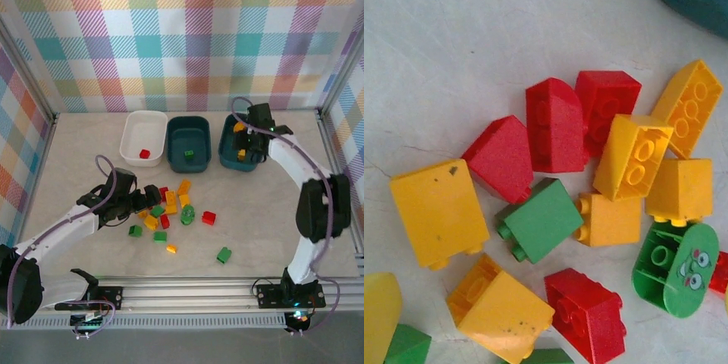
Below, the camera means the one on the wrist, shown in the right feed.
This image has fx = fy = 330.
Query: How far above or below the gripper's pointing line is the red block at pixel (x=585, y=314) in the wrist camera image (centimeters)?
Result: 6.0 cm down
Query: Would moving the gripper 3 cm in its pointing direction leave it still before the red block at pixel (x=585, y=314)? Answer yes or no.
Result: yes
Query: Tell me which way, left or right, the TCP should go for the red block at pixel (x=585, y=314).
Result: right
